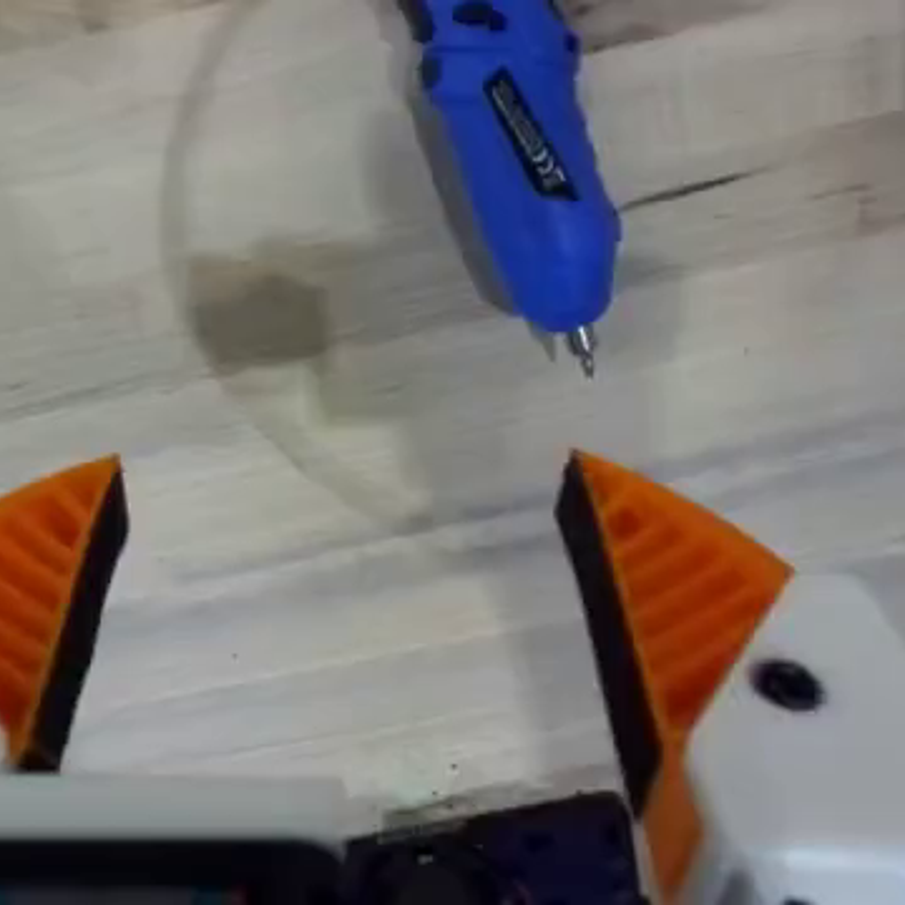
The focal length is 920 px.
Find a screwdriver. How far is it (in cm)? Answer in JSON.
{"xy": [499, 66], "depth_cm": 30.6}
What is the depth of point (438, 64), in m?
0.314
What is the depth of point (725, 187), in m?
0.360
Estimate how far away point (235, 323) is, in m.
0.374
